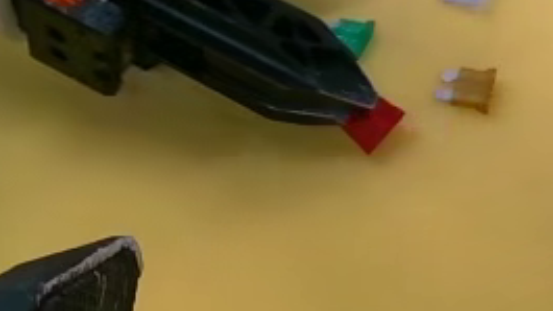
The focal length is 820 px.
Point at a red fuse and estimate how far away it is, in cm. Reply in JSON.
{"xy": [370, 126], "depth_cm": 25.0}
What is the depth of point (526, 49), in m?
0.285
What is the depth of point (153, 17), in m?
0.233
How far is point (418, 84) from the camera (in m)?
0.272
